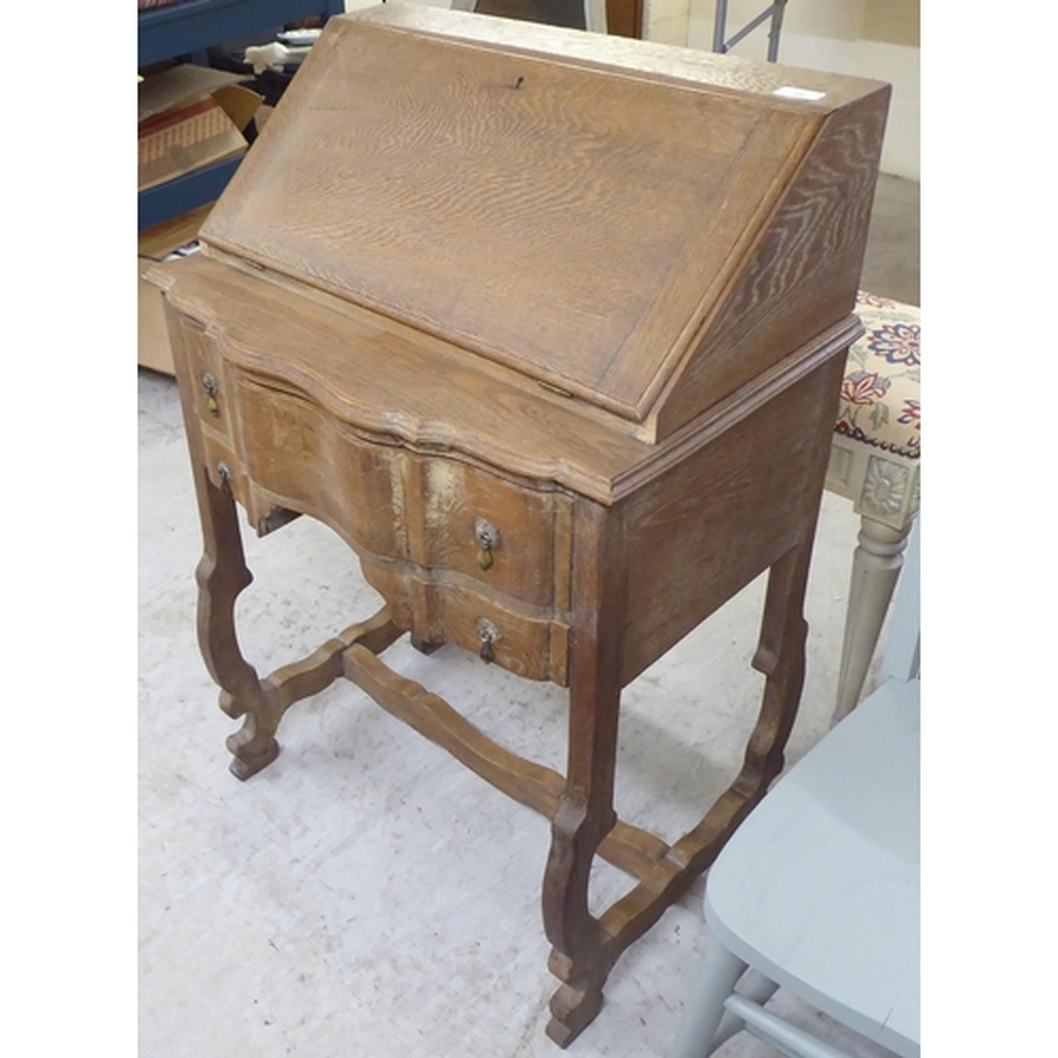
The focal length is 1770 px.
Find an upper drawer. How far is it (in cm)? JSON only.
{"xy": [407, 498], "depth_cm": 209.8}
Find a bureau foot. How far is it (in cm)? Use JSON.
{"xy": [250, 752], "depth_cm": 276.1}
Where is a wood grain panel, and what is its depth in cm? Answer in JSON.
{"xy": [504, 202], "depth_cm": 214.1}
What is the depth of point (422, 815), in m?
2.716
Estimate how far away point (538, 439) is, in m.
1.984
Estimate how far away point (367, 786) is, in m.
2.767
